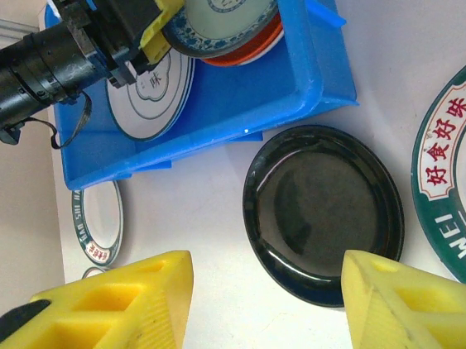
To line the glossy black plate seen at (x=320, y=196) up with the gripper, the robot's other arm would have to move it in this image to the left.
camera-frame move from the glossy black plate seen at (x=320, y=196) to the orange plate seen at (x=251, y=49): 59 millimeters left, 127 millimeters up and 4 millimeters forward
